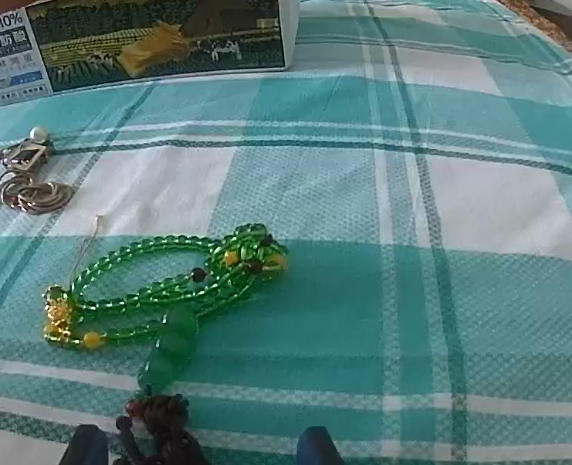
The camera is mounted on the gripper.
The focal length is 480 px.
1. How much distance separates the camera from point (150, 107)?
11.9 inches
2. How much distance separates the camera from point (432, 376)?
5.7 inches
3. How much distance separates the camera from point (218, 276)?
6.4 inches
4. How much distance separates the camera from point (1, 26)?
11.6 inches
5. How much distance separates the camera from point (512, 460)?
4.7 inches
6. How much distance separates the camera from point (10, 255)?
7.6 inches
